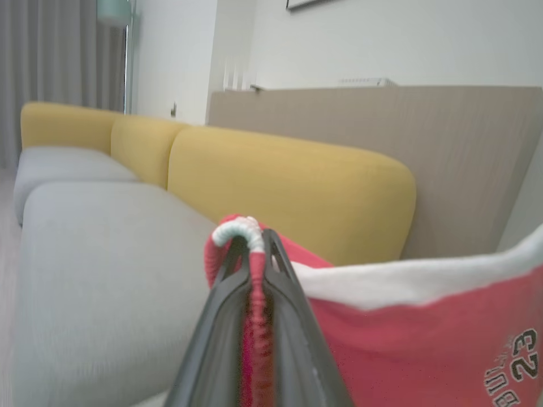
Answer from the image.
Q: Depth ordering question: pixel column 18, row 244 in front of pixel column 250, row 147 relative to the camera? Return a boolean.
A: false
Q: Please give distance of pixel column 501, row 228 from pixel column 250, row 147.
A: The vector from pixel column 501, row 228 to pixel column 250, row 147 has a length of 0.80 m.
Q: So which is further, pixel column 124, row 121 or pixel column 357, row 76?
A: In terms of distance to the camera, between pixel column 124, row 121 and pixel column 357, row 76 the larger belongs to pixel column 124, row 121.
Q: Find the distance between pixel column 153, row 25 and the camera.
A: The distance from the camera to pixel column 153, row 25 is 2.33 m.
